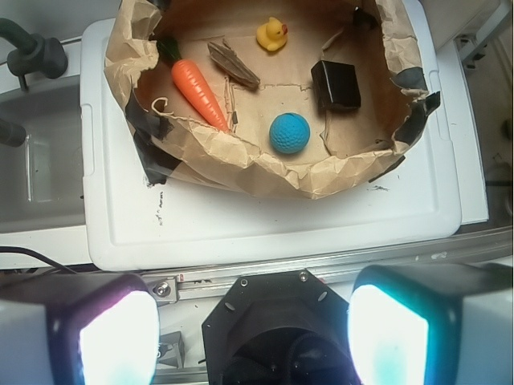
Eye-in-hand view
Actual length of the wood chip, please.
1: 3.7 cm
2: 2.0 cm
3: 6.8 cm
-> 3: 6.8 cm
What distance is there between the wood chip located at column 233, row 64 and the white board located at column 265, row 224?
1: 8.2 cm
2: 17.3 cm
-> 2: 17.3 cm
How far is the duck from me, looking through this camera?
1: 14.3 cm
2: 53.8 cm
3: 27.8 cm
4: 104.4 cm
-> 3: 27.8 cm
The white board is how far from the camera?
1: 43.9 cm
2: 106.3 cm
3: 68.3 cm
4: 28.2 cm
-> 4: 28.2 cm
